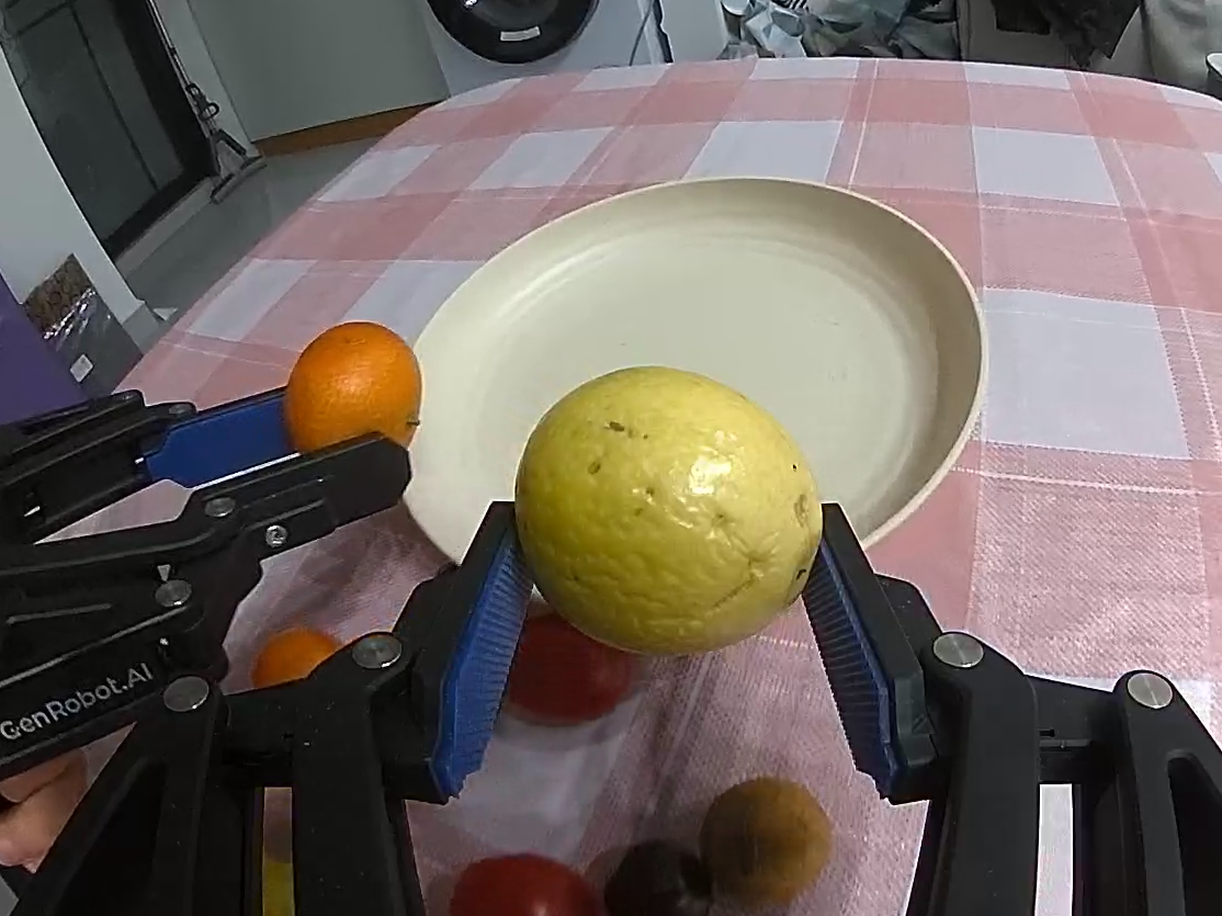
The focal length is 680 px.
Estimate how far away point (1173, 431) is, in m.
0.172
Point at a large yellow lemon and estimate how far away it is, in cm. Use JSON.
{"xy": [667, 511], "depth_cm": 9.3}
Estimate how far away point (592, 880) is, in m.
0.122
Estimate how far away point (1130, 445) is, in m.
0.174
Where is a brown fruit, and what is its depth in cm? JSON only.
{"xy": [766, 840], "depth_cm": 10.5}
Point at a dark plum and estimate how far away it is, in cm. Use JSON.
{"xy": [658, 892], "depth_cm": 10.3}
